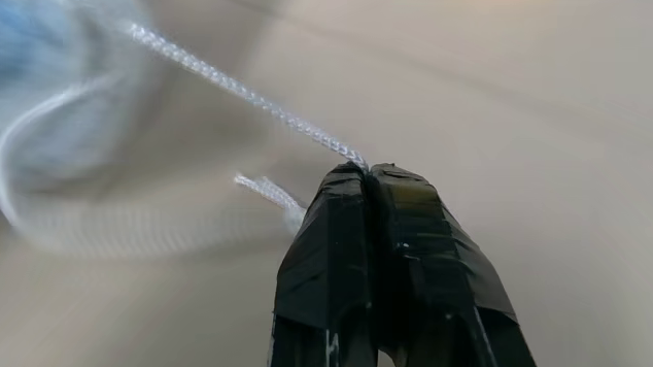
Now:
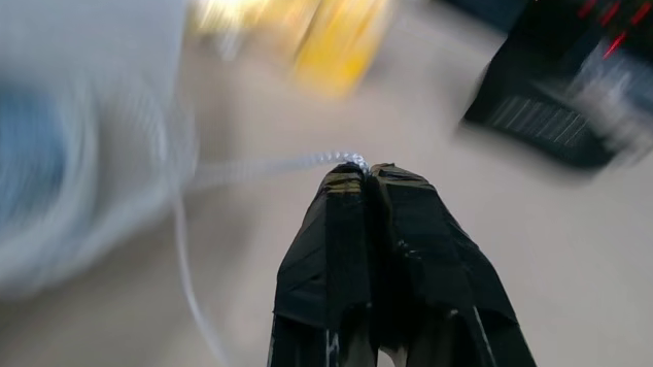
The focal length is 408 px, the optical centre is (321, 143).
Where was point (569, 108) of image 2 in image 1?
out of view
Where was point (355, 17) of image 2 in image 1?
out of view
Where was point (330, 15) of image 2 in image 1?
out of view
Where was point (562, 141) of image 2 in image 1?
out of view
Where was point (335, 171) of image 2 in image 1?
on the gripper
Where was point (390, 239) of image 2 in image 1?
on the gripper
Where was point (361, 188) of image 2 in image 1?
on the gripper
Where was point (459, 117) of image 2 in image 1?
out of view
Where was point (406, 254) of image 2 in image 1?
on the gripper
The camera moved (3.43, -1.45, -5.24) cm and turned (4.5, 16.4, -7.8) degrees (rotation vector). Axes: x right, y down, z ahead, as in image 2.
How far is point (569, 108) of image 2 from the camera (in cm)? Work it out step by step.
Match in image 1: out of view, so can't triangulate
Depth ≈ 31.4 cm
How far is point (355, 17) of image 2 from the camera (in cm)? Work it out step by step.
Match in image 1: out of view, so can't triangulate
Depth ≈ 27.7 cm
